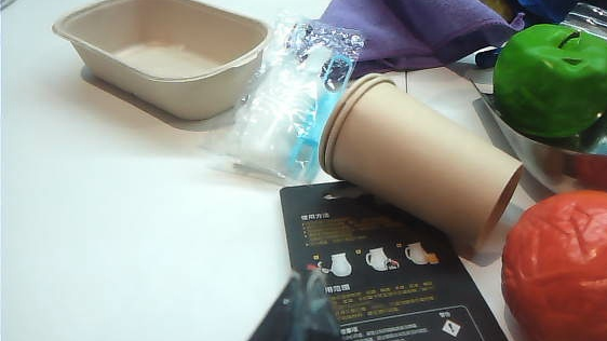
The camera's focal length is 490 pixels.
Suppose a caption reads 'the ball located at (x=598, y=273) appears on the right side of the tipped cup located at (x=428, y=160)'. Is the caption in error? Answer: No.
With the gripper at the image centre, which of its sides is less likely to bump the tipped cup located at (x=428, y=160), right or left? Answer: Left.
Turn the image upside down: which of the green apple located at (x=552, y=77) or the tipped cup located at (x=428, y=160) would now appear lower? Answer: The green apple.
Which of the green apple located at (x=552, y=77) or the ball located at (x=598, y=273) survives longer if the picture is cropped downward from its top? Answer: The ball.
